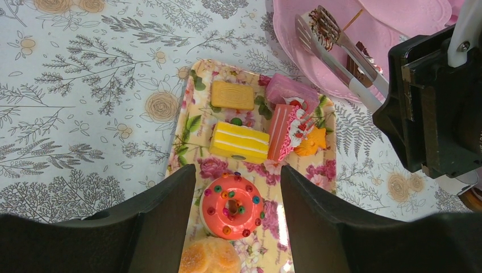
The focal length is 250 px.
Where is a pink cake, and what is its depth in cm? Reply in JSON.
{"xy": [292, 91], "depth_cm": 31.1}
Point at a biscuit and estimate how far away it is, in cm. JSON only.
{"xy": [232, 95], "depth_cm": 31.4}
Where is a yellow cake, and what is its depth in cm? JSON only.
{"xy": [239, 142], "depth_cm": 27.6}
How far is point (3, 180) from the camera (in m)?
0.23
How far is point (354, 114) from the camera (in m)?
0.39
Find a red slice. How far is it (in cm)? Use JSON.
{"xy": [282, 128], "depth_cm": 29.2}
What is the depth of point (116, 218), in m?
0.07
